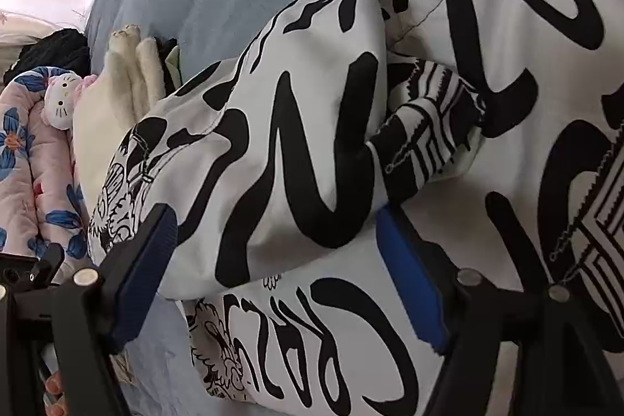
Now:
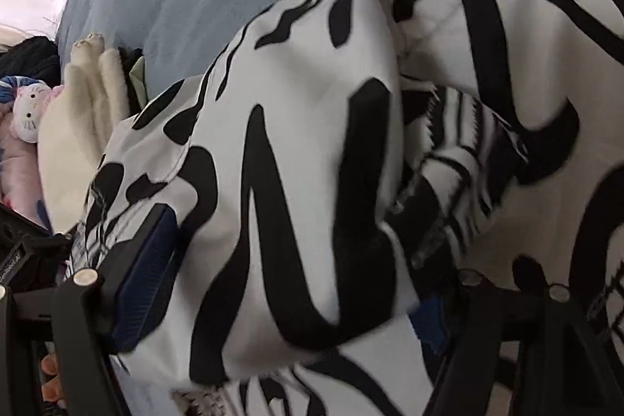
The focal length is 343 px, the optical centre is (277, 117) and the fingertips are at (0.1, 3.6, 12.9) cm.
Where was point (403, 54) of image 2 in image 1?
[398, 37]
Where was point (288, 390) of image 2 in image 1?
[303, 332]
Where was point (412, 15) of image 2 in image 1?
[407, 7]
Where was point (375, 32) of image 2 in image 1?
[371, 20]
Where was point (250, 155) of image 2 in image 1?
[278, 105]
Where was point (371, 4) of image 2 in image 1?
[370, 0]
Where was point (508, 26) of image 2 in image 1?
[480, 14]
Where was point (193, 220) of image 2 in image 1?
[225, 159]
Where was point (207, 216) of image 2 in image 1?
[238, 156]
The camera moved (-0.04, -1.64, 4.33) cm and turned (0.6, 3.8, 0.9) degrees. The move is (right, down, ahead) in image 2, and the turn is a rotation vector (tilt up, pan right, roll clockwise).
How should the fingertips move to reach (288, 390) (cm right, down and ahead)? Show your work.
Same point in image 1: (303, 332)
Lens distortion: too large to triangulate
Depth ~ 18.4 cm
Right of the camera ~ 0.8 cm
Down from the camera ~ 19.2 cm
From the fingertips = (right, down, depth) - fingertips = (0.8, 19.2, 18.4) - (0.1, 3.6, 12.9) = (0.7, 15.6, 5.5) cm
Would the fingertips close on that exact spot? no
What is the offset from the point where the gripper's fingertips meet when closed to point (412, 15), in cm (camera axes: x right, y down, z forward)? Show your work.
Same point in image 1: (407, 7)
Lens distortion: large, but it mostly cancels out here
With the camera's turn undone = (407, 7) rotated by (-0.6, -3.8, -0.9) degrees = (380, 12)
Parallax in x = 380 - 412 = -32 px
Pixels from centre = 380 - 277 = 103 px
Depth = (focal length * move right - pixels from centre * move ahead) / parallax = (343 * (-0.04) - 103 * 4.33) / (-32) = (-13.72 - 445.99) / (-32) = -459.71 / (-32) = 14.4 cm
Right of the camera ~ 6.2 cm
Down from the camera ~ -4.7 cm
From the fingertips = (right, down, depth) - fingertips = (6.2, -4.7, 14.4) - (0.1, 3.6, 12.9) = (6.1, -8.3, 1.5) cm
Would the fingertips close on that exact spot? no
